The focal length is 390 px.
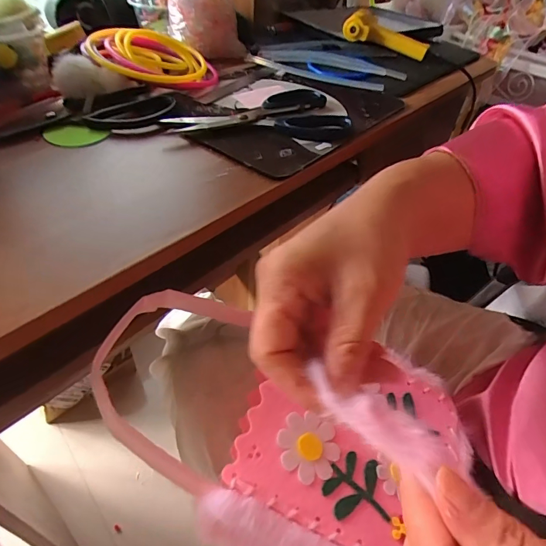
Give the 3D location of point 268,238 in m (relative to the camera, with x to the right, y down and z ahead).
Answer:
(-0.005, -0.038, 0.439)

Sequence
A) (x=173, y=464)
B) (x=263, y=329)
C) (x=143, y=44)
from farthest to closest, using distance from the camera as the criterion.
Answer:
(x=143, y=44), (x=173, y=464), (x=263, y=329)

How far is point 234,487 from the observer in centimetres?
21.5

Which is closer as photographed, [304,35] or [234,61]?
[234,61]

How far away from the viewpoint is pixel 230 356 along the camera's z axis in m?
0.295

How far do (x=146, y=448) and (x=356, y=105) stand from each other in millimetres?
408

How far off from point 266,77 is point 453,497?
0.487 meters

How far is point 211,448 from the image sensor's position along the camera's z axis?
0.873ft

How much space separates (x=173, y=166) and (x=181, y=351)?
16.2 cm

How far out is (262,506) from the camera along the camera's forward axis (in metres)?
0.212

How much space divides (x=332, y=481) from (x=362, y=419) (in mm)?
89

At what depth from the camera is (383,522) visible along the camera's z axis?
8.97 inches

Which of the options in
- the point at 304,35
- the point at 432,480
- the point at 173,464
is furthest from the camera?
the point at 304,35

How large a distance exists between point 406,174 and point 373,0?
944 mm

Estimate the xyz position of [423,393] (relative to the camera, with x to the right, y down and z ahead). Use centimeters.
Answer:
(11.0, 8.8, 28.8)

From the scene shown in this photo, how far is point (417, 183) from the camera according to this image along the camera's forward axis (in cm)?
21.7

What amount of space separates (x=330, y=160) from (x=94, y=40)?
0.299 meters

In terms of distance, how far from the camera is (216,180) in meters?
0.328

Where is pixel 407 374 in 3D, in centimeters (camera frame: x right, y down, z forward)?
(9.9, 7.5, 29.0)

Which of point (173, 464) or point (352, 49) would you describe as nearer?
point (173, 464)

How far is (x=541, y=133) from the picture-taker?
26.3cm

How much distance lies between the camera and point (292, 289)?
0.178 m

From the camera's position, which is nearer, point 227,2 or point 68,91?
point 68,91
